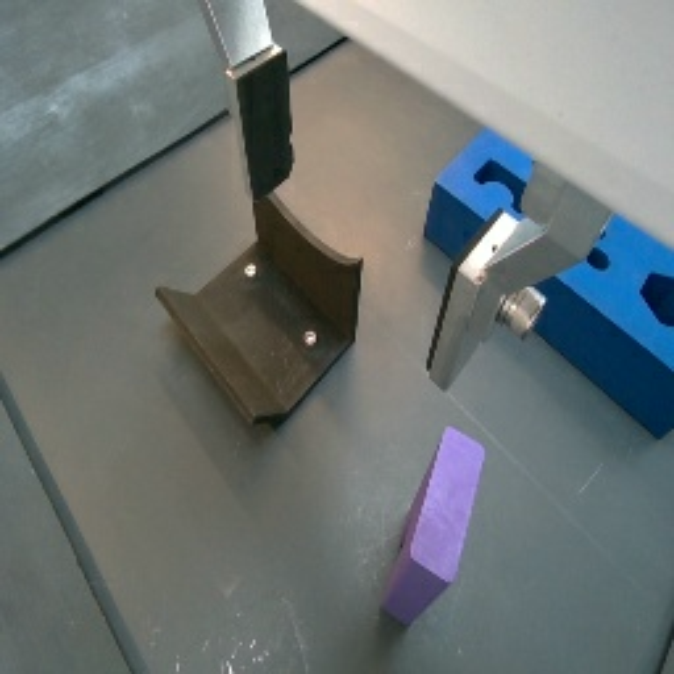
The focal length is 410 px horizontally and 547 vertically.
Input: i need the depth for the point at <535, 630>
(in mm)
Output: 253 millimetres
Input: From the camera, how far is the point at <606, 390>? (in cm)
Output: 32.4 centimetres
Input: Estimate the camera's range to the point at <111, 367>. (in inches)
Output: 13.0 inches
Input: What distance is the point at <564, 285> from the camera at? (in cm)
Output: 31.0 centimetres
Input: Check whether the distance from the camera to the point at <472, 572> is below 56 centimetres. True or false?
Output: True
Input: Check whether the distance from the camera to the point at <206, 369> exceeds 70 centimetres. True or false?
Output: False
